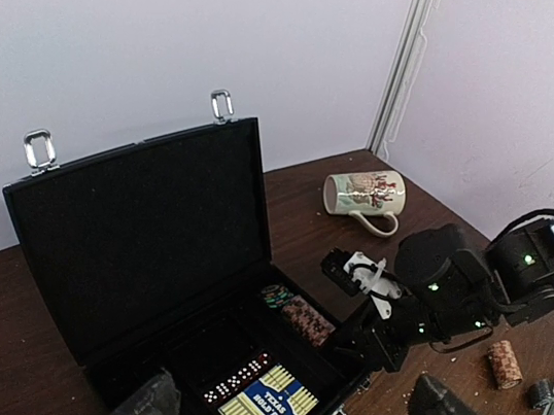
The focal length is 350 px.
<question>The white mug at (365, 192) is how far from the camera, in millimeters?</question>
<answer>620 millimeters.</answer>
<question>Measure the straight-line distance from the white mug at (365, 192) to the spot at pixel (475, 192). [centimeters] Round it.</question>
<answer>Somewhere around 36 centimeters.</answer>
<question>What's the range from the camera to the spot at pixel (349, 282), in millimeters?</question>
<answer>About 357 millimeters.</answer>
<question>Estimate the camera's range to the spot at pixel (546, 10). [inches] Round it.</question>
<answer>It's roughly 19 inches from the lens.</answer>
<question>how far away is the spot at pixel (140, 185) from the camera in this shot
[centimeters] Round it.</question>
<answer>It's about 34 centimeters away.</answer>
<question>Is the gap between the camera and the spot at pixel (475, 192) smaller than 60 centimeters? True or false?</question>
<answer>False</answer>
